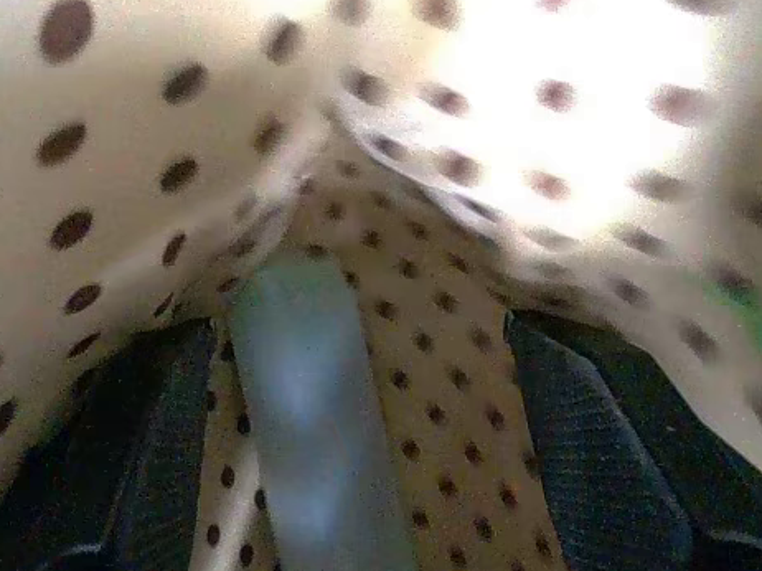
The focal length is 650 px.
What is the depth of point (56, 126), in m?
0.058
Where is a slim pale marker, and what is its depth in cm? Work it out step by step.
Location: (319, 461)
Edges: (263, 483), (392, 456)
Apparent size = √((392 - 263)² + (483 - 456)²) = 132 px
Actual size ≈ 2.4 cm
Depth = focal length × actual size / apparent size = 650 × 2.4 / 132 = 11.8 cm
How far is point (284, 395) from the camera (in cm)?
11.3
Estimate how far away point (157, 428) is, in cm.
7.1
